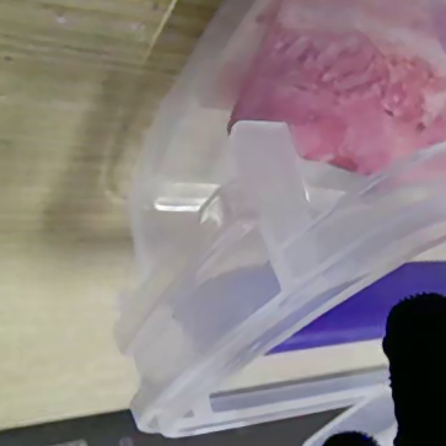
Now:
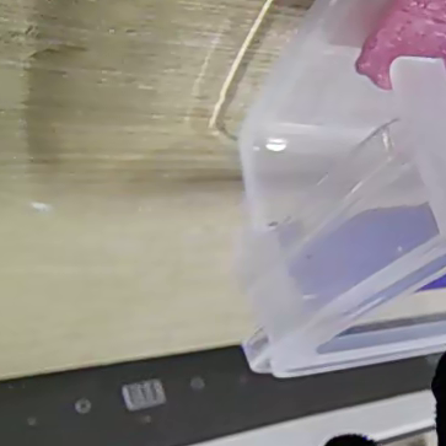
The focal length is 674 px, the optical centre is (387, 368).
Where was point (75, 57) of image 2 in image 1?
out of view
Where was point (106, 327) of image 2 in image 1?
[20, 388]
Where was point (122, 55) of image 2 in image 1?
out of view
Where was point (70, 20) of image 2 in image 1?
out of view
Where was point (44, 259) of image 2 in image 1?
out of view
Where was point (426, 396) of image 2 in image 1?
out of view
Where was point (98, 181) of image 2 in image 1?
out of view
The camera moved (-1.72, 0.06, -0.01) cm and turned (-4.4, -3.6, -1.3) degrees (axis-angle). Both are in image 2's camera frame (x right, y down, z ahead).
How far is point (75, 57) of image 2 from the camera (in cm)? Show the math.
In image 1: out of view, so can't triangulate
Depth ≈ 14.0 cm
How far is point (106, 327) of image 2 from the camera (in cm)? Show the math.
In image 1: (20, 388)
Lens distortion: small
Without the rotation = (20, 388) rotated by (4.4, 3.6, 1.3) degrees = (73, 329)
Parallax in x = 73 - 106 = -33 px
Pixels from centre = 73 - 387 = -314 px
Depth = (focal length · move right - pixels from centre · move ahead) / parallax = (674 · (-1.72) - (-314) · (-0.01)) / (-33) = (-1159.28 - 3.14) / (-33) = -1162.42 / (-33) = 35.2 cm
